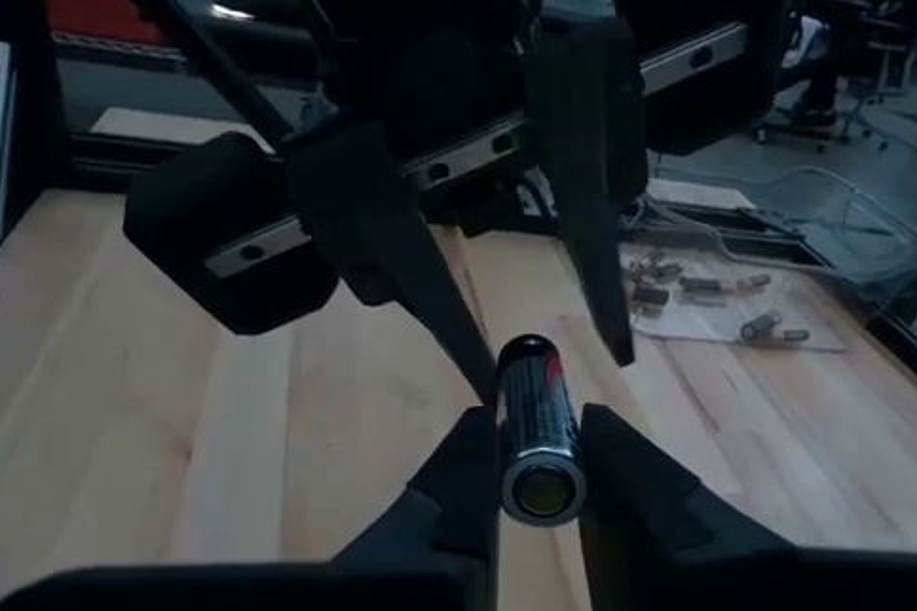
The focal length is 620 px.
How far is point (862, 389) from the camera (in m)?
0.496
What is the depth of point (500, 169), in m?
0.184
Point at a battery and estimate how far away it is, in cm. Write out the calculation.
Location: (542, 439)
Endpoints: (504, 433), (578, 428)
Size in pixels = sqrt((578 - 504)**2 + (433 - 428)**2) = 74 px
True size ~ 1.2 cm
Distance from the camera = focal length * true size / size in pixels = 620 * 1.2 / 74 = 10.1 cm
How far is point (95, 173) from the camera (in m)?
0.491
